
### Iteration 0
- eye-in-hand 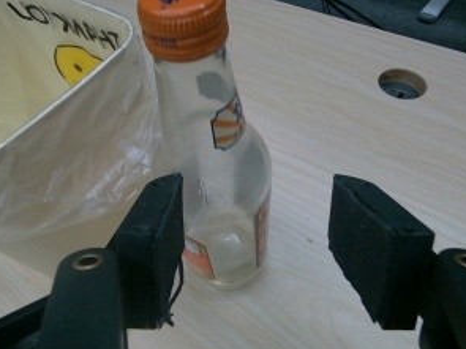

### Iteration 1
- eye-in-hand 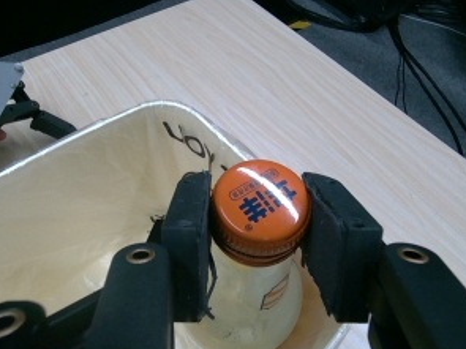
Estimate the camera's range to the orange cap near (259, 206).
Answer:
8.9 cm
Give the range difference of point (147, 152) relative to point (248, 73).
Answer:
-20.7 cm
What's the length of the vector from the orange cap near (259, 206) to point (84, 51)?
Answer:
42.0 cm
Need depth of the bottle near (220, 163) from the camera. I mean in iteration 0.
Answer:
14.4 cm
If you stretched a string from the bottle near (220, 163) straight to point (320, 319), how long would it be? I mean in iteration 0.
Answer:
15.9 cm
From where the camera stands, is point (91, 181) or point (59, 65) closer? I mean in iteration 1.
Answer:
point (91, 181)
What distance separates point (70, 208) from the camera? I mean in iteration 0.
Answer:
21.0 cm
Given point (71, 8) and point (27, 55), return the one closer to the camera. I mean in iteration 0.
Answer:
point (71, 8)
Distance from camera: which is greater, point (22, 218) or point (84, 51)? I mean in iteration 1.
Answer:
point (84, 51)
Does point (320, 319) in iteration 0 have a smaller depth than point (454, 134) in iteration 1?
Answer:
yes
